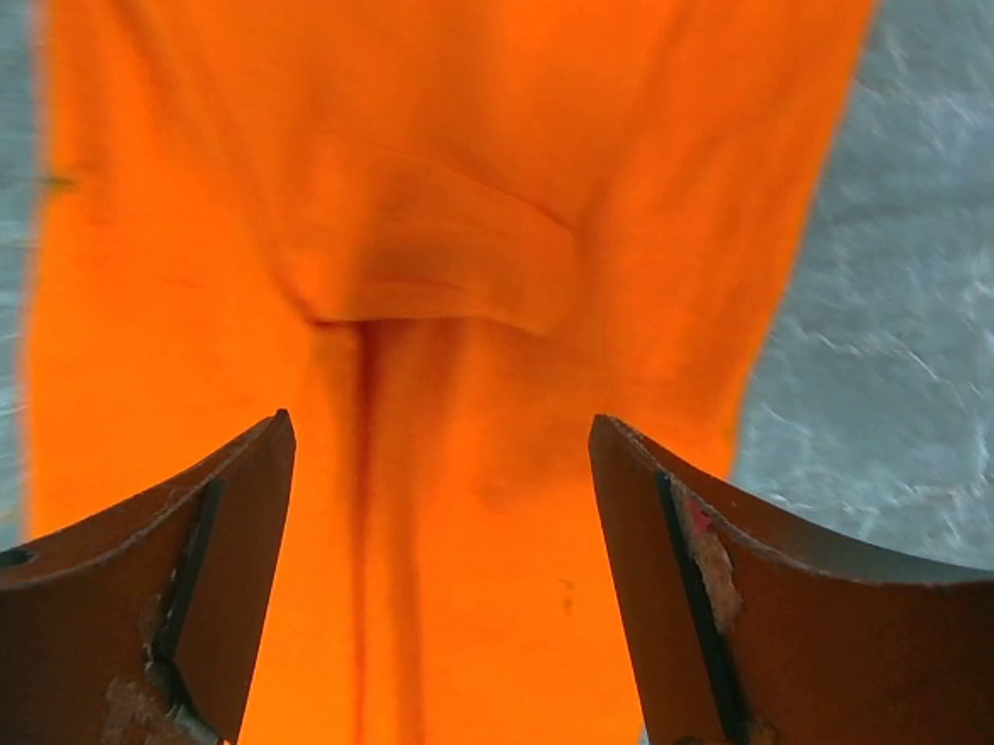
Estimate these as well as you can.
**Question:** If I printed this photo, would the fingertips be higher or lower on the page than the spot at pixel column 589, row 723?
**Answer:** higher

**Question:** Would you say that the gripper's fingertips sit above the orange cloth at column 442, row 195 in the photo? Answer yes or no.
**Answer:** no

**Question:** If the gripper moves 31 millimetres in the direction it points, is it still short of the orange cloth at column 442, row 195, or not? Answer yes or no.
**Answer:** yes

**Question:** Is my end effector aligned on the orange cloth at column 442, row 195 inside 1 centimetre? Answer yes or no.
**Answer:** no

